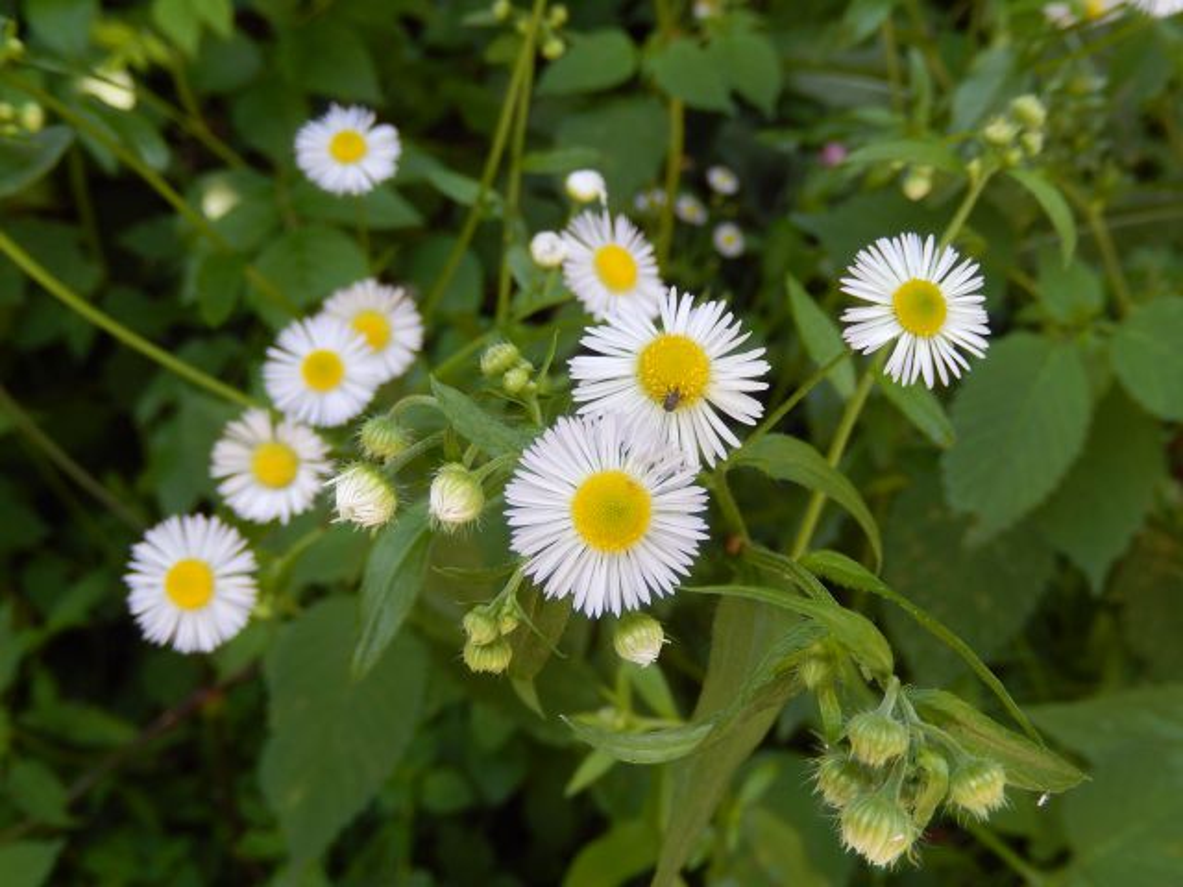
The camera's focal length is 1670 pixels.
Query: Could you tell me the width of the green leaf seen at (333, 725)? Use mm.
Result: About 20mm
Query: Give me the width of the cluster of flower buds seen at (901, 780), please. Use mm.
Result: About 18mm
Query: Is it the green leaf seen at (333, 725) or the flower bud seen at (877, 828) that's farther from the camera?
Result: The green leaf
